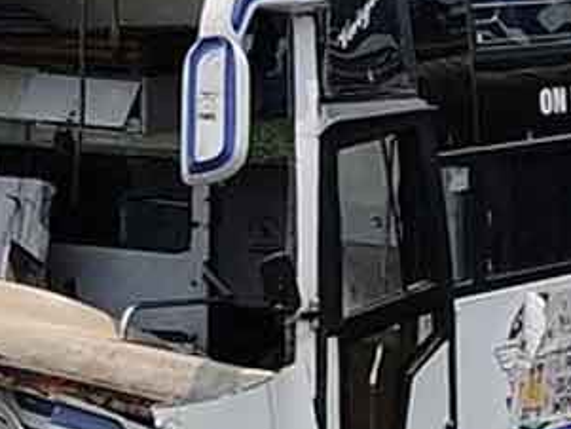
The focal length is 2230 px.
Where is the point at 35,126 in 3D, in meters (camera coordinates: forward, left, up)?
(7.26, 0.81, 0.29)

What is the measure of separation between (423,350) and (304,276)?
609 mm

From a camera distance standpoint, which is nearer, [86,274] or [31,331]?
[31,331]

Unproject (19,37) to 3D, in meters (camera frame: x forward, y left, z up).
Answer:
(7.18, 0.85, 0.57)

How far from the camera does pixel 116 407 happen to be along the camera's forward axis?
5809mm

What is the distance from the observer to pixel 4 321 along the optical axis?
6070 mm

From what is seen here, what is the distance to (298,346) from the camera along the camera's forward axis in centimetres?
583

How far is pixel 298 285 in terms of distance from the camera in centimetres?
582

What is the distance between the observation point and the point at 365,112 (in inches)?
237

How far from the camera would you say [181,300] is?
22.8 ft

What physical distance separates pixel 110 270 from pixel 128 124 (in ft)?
1.83

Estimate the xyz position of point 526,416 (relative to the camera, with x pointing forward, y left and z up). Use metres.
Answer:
(6.79, -0.73, -0.61)

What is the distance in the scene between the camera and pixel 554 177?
6.86m

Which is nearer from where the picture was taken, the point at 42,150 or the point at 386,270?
the point at 386,270

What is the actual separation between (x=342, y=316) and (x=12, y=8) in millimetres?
1976

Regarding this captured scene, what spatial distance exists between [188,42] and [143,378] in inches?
59.4

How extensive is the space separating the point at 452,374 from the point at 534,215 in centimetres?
67

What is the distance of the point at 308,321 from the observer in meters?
5.84

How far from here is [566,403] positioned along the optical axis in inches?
274

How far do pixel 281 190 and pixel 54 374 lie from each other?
116 cm

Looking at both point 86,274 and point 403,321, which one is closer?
point 403,321
